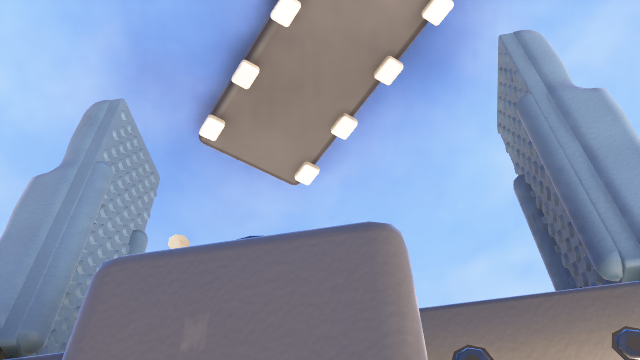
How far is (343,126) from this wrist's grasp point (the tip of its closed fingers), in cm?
3.4

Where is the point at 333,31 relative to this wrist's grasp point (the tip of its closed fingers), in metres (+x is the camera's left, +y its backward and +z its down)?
(-0.005, -0.015, -0.025)

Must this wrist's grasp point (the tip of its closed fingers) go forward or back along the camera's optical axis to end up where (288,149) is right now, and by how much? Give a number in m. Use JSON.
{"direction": "forward", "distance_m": 0.042}

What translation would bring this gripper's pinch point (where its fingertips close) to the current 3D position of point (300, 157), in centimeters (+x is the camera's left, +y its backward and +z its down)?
(0.5, -4.4, 1.0)

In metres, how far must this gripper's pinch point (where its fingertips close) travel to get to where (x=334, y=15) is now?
0.03

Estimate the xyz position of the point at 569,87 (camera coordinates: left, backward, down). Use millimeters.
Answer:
(-51, -120, -19)

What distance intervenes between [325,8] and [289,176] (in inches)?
2.47

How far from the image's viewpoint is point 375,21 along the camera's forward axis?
0.17m

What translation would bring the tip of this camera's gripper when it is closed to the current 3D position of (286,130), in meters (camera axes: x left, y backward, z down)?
(0.010, -0.037, 0.002)

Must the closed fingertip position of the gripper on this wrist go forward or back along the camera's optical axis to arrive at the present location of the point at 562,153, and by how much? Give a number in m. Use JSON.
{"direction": "back", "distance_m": 0.050}

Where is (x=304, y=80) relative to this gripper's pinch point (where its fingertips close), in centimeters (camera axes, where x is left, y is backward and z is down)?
(0.3, -2.5, -1.3)

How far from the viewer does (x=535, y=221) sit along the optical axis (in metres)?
0.13

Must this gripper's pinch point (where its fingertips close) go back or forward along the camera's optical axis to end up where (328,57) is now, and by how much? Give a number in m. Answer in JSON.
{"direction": "forward", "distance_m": 0.020}

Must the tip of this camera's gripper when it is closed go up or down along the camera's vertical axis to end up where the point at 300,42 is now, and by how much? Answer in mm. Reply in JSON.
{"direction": "up", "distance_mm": 22}

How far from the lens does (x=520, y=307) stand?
0.07 metres

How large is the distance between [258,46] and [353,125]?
39 mm

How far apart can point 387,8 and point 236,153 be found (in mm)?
70

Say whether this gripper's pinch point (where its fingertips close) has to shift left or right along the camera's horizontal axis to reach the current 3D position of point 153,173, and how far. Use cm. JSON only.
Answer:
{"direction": "left", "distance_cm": 4.5}

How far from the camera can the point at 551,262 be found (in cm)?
11.7

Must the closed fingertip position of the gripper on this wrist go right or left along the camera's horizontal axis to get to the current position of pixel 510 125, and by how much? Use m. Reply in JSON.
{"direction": "right", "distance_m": 0.048}
